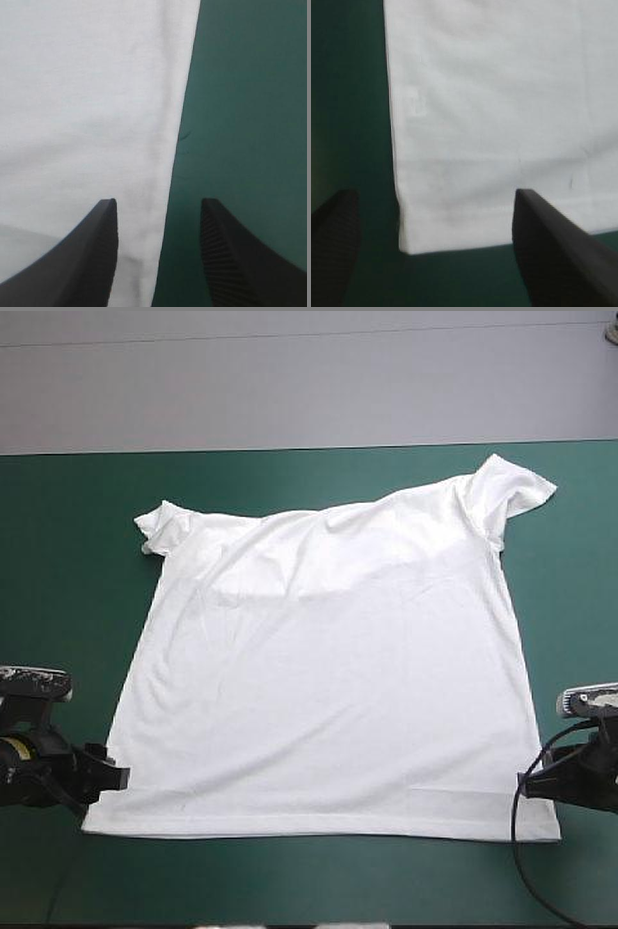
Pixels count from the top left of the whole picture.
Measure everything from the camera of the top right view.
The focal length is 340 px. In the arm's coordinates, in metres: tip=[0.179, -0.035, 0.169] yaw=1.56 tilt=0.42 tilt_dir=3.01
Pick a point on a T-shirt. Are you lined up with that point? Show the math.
T-shirt: pixel (515, 98)
Where the gripper would land: (430, 180)
Offset right in the image ~ 0.056 m
Offset up in the image ~ 0.052 m
Image right, in the arm's axes = (cos(yaw), sin(yaw)) = (cos(1.56), sin(1.56)) = (0.011, 1.000)
Image up, in the arm's axes = (-sin(yaw), cos(yaw)) = (-1.000, 0.011)
Move = offset right * image right + offset up * image up = 0.056 * (0.011, 1.000) + 0.052 * (-1.000, 0.011) = (-0.051, 0.057) m
Goal = tip + move = (0.179, -0.035) + (-0.051, 0.057) = (0.128, 0.022) m
Length of the move = sqrt((-0.051)**2 + 0.057**2) = 0.076 m
Lined up (within 0.02 m)? 0.076 >= 0.02, so no
